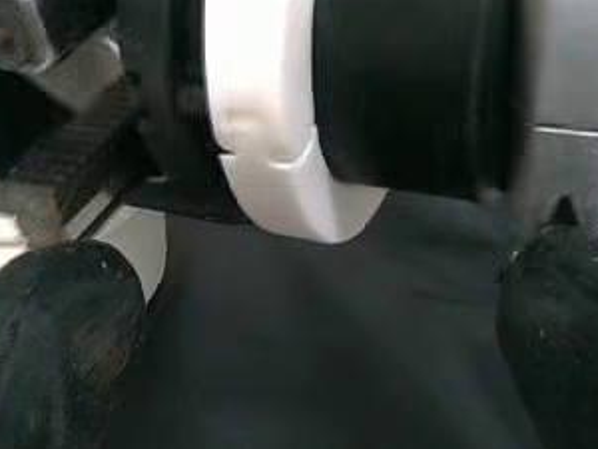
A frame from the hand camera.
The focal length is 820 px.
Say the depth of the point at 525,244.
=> About 9.7 centimetres from the camera.
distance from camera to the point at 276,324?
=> 22.0 centimetres.
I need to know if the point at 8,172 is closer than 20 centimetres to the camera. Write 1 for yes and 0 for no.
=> 1
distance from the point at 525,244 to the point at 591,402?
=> 2.6 centimetres or so.
